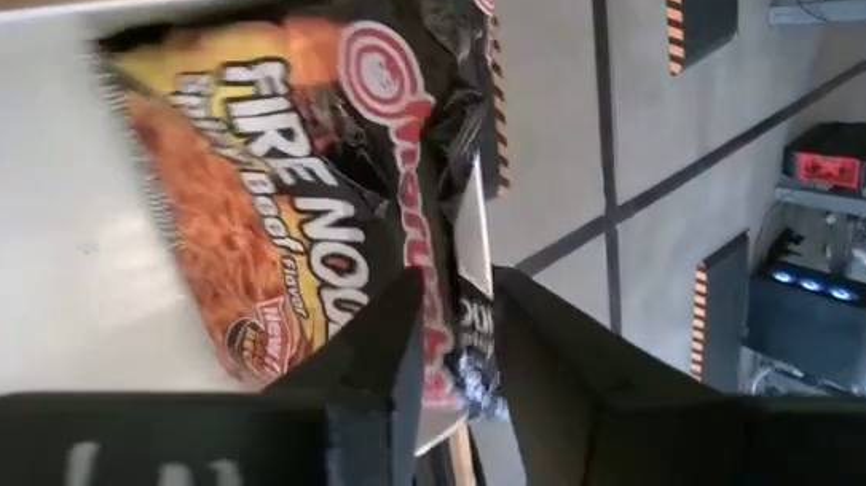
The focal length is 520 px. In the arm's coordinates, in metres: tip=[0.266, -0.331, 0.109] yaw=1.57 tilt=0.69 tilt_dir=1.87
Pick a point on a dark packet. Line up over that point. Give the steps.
Dark packet: pixel (300, 207)
Going straight down, the gripper lands at: (440, 282)
Offset right in the picture ≈ -0.015 m
Offset up in the picture ≈ 0.014 m
Picture right, in the arm's axes = (cos(yaw), sin(yaw)) = (cos(1.57), sin(1.57)) = (0.001, 1.000)
Picture up, in the arm's axes = (-sin(yaw), cos(yaw)) = (-1.000, 0.001)
Move = offset right × picture right + offset up × picture up = -0.015 × (0.001, 1.000) + 0.014 × (-1.000, 0.001) = (-0.014, -0.015) m
Goal = tip + move = (0.266, -0.331) + (-0.014, -0.015) = (0.252, -0.346) m
Distance to move = √((-0.014)² + (-0.015)²) = 0.021 m
Already lined up (within 0.02 m)? 0.021 ≥ 0.02, so no
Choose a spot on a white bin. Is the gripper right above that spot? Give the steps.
White bin: pixel (24, 231)
Going straight down, the gripper lands at: (440, 282)
Offset right in the picture ≈ -0.072 m
Offset up in the picture ≈ 0.003 m
Picture right, in the arm's axes = (cos(yaw), sin(yaw)) = (cos(1.57), sin(1.57)) = (0.001, 1.000)
Picture up, in the arm's axes = (-sin(yaw), cos(yaw)) = (-1.000, 0.001)
Move = offset right × picture right + offset up × picture up = -0.072 × (0.001, 1.000) + 0.003 × (-1.000, 0.001) = (-0.003, -0.072) m
Goal = tip + move = (0.266, -0.331) + (-0.003, -0.072) = (0.263, -0.403) m
Distance to move = √((-0.003)² + (-0.072)²) = 0.072 m
Lined up (within 0.02 m)? 0.072 ≥ 0.02, so no
